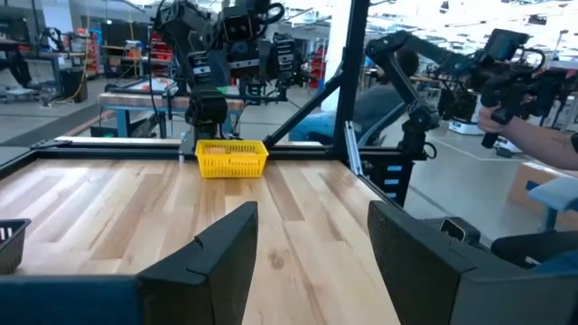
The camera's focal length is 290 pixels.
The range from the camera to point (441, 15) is 380.5 cm.
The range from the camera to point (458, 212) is 261.8 cm.
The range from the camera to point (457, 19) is 379.6 cm.
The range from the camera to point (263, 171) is 69.6 cm.
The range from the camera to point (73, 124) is 358.6 cm.
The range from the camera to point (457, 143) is 478.9 cm.
